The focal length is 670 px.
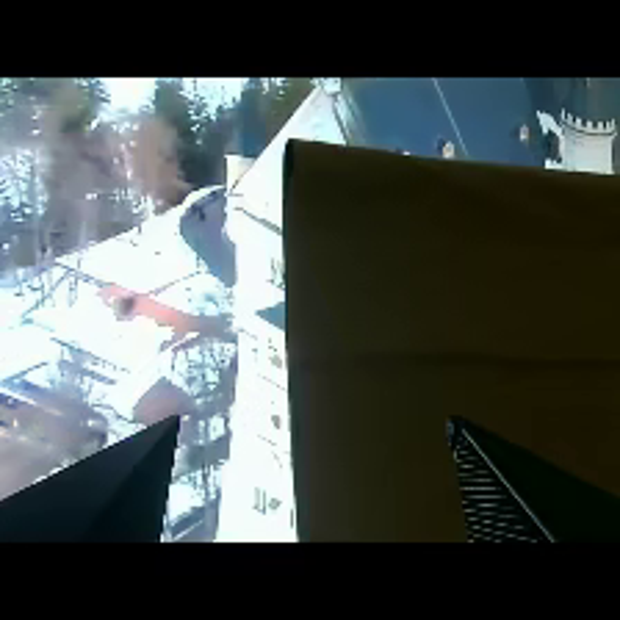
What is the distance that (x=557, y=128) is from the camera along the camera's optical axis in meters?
0.494

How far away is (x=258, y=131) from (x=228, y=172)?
0.035 metres

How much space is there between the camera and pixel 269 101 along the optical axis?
1.432ft

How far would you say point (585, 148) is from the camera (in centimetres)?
50.1

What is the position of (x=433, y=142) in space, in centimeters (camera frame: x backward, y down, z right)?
(-46.5, -12.5, 10.1)

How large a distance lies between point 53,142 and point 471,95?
28.9 centimetres

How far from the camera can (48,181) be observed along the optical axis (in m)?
0.399

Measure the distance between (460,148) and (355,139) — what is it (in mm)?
79

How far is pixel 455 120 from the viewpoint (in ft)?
1.546

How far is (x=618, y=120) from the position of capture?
509mm

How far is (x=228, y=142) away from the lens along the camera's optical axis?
42.7 centimetres

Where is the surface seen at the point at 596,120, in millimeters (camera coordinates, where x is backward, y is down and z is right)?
(-504, -152, 233)

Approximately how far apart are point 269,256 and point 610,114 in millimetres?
294

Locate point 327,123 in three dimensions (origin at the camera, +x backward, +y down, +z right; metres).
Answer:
(-0.446, -0.133, 0.026)

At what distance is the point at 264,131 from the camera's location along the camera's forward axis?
43.4 centimetres

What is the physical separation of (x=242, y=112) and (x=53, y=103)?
0.116m

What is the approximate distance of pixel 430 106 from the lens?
467mm

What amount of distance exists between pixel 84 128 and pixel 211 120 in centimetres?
7.9
